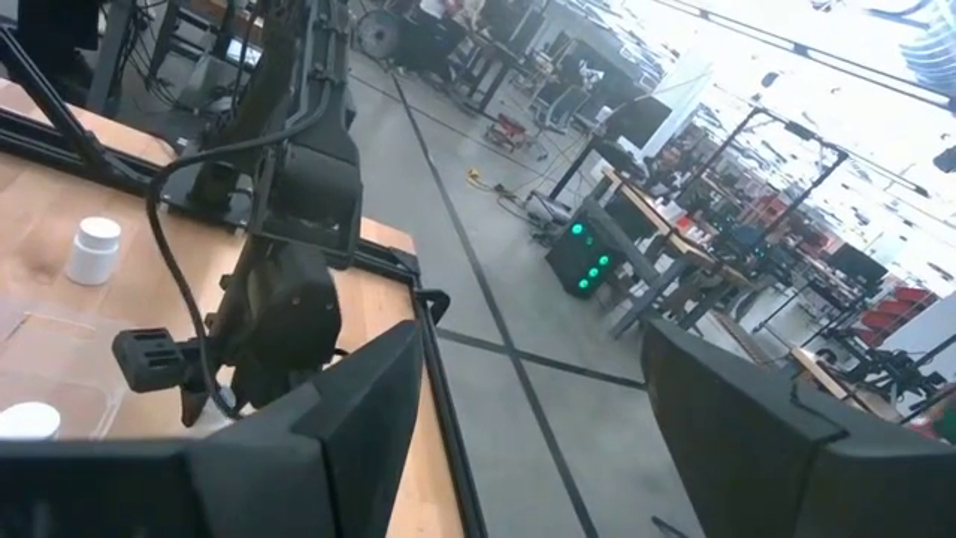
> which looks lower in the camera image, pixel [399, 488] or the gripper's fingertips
In the camera image, pixel [399, 488] appears lower than the gripper's fingertips.
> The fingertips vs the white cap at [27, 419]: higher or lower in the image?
In the image, the fingertips appear higher than the white cap at [27, 419].
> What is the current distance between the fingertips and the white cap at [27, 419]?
The fingertips are 408 mm from the white cap at [27, 419].
